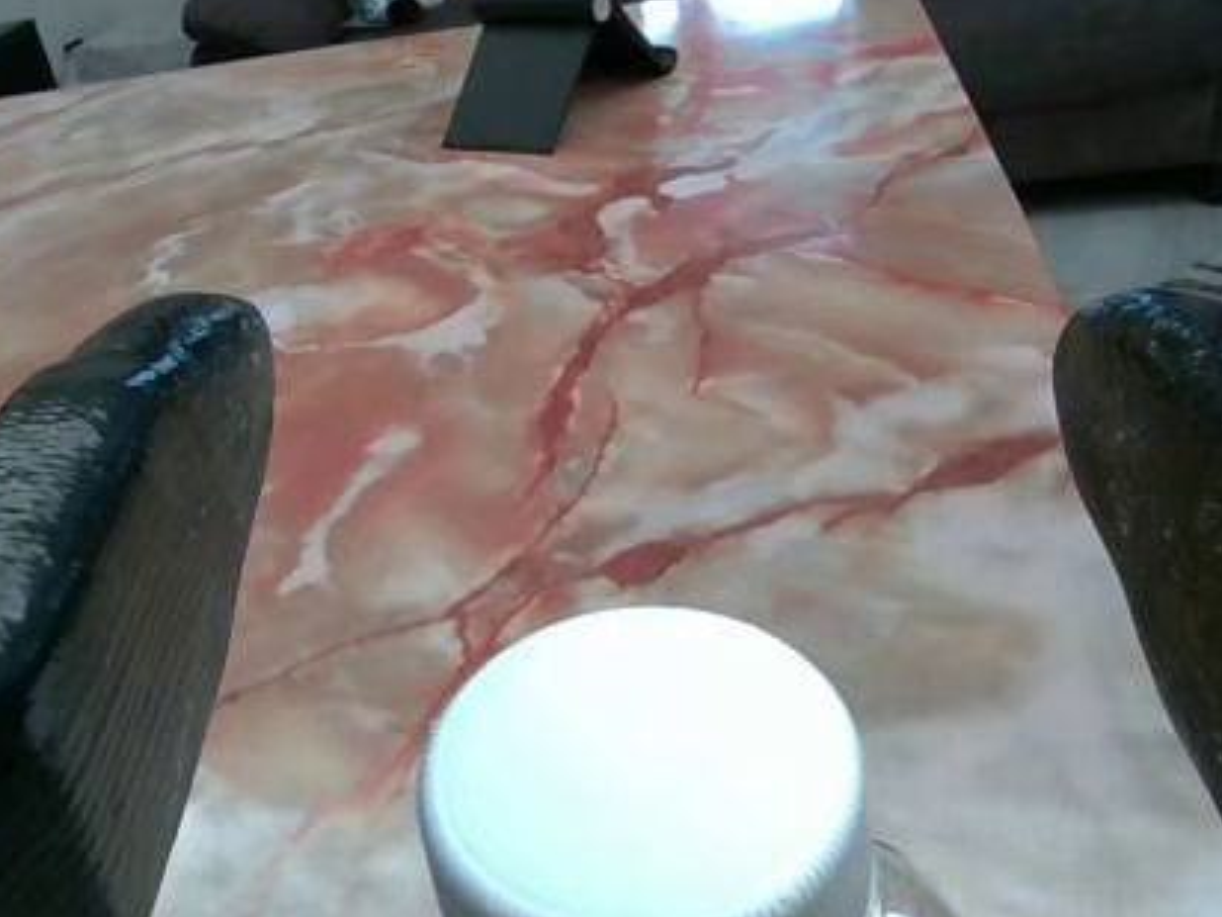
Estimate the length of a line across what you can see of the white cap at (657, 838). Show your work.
True size ≈ 3.0 cm
Edge pixels: (432, 862), (863, 818)
Apparent size = sqrt((863 - 432)^2 + (862 - 818)^2) = 433 px
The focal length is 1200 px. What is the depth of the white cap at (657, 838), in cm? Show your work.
Depth = focal length * true size / apparent size = 1200 * 3.0 / 433 = 8.3 cm
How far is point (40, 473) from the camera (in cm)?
6.7
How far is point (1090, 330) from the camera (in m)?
0.098
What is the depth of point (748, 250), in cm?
42.7
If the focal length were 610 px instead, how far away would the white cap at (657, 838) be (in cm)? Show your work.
Depth = focal length * true size / apparent size = 610 * 3.0 / 433 = 4.2 cm
